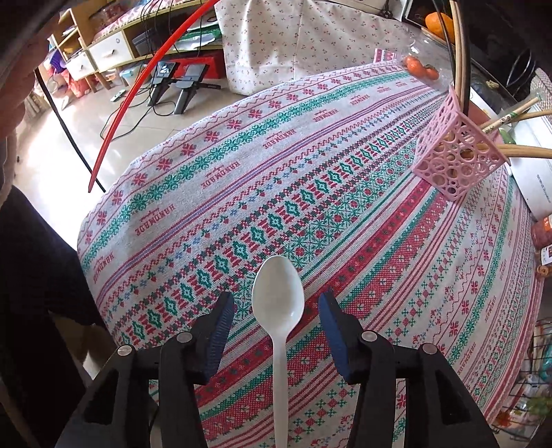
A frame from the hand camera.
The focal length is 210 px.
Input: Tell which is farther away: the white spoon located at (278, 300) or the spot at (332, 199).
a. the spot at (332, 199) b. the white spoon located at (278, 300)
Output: a
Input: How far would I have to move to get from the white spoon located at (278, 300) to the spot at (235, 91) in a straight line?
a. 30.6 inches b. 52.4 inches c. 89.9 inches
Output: a
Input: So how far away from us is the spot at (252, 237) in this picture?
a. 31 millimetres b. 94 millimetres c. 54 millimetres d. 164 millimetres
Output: d
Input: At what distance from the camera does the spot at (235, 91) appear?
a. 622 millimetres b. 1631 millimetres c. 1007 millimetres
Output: a
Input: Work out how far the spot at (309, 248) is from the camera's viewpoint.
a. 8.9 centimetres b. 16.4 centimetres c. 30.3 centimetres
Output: b
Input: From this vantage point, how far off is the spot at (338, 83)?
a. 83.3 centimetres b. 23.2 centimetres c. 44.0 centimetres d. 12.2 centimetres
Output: b
